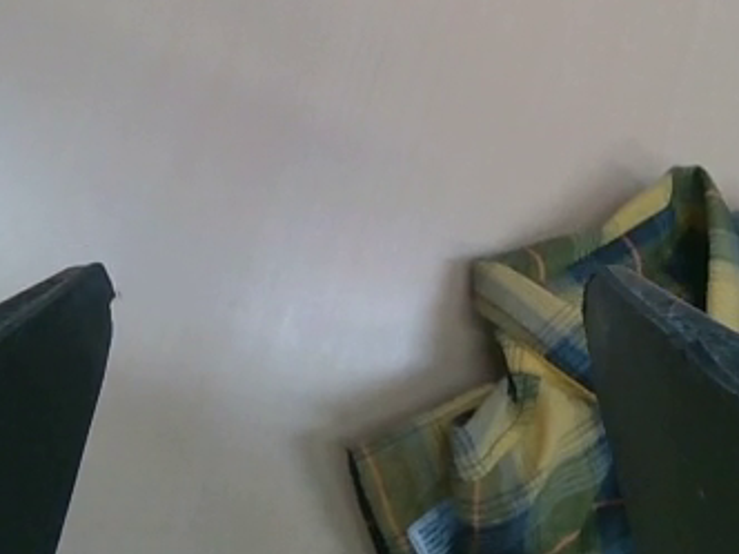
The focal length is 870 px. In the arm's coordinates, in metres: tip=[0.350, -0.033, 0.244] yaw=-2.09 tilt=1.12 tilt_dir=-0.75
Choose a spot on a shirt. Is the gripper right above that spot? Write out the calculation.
Shirt: at (553, 510)
Going straight down, the gripper lands at: (115, 307)
Offset right in the picture ≈ 0.185 m
Offset up in the picture ≈ -0.089 m
Picture right, in the arm's axes = (cos(yaw), sin(yaw)) = (cos(-2.09), sin(-2.09)) = (-0.496, -0.868)
Picture up, in the arm's axes = (-sin(yaw), cos(yaw)) = (0.868, -0.496)
Move = offset right * picture right + offset up * picture up = 0.185 * (-0.496, -0.868) + (-0.089) * (0.868, -0.496) = (-0.169, -0.116) m
New position = tip + move = (0.350, -0.033) + (-0.169, -0.116) = (0.181, -0.149) m
Length of the move = sqrt((-0.169)^2 + (-0.116)^2) = 0.205 m
Lined up (within 0.02 m)? 0.205 >= 0.02, so no
